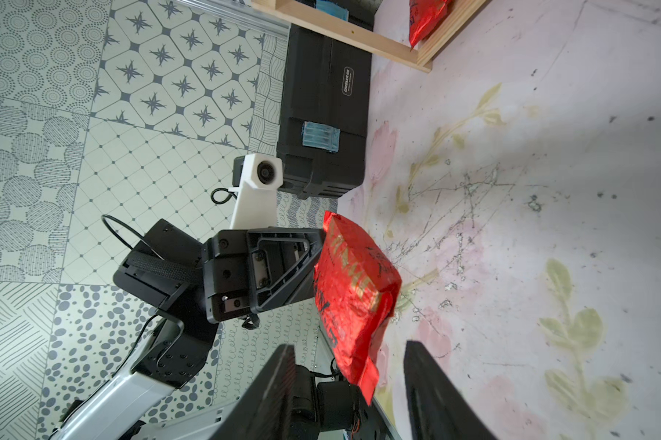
How far to the left or right of where the gripper is pointing is the red packet @ [356, 277]? (in cm) Right by 0.4 cm
how far forward must the claw go to be level with the red packet @ [356, 277]
(in cm) 3.5 cm
What's the vertical misalignment between the gripper heading and the red packet @ [356, 277], seen in the wrist cam? (in cm) Up by 0.7 cm
